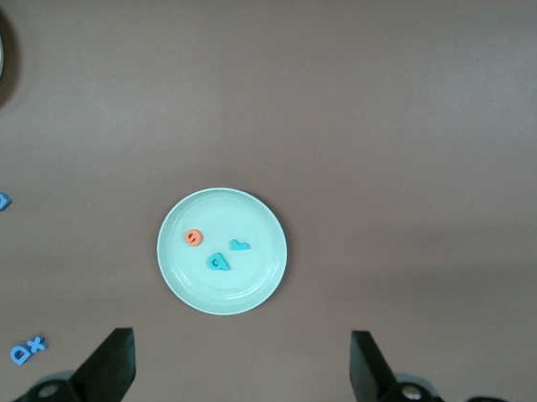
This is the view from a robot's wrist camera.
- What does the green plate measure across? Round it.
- 20 cm
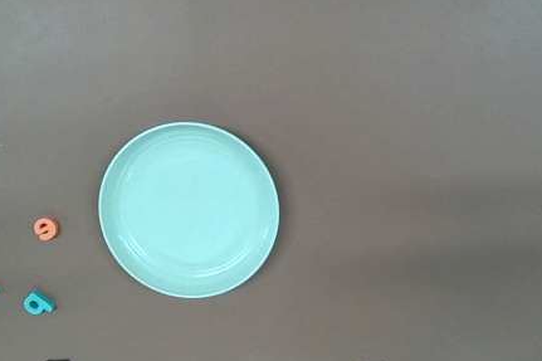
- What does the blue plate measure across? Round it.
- 20 cm
